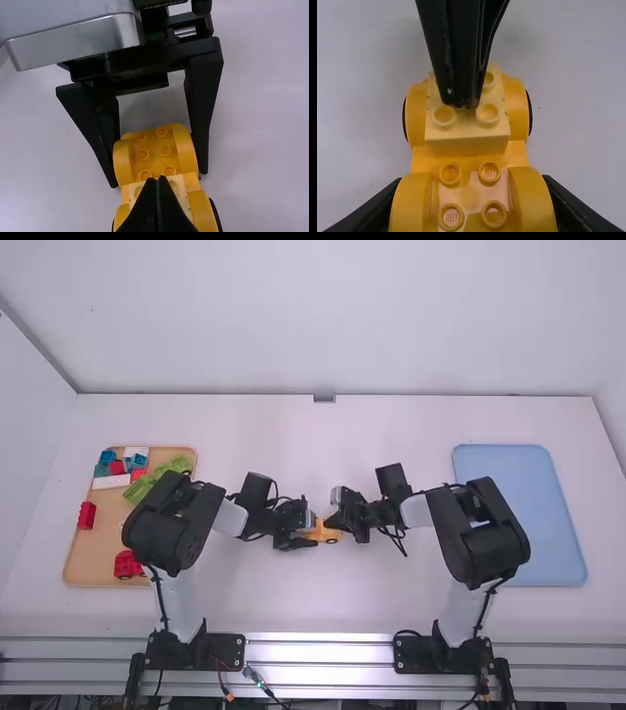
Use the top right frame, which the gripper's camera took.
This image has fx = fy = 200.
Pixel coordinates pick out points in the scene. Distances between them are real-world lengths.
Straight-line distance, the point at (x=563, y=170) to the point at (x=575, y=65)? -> 79 mm
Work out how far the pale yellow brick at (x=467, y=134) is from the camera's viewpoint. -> 76 mm
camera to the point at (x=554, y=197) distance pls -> 73 mm
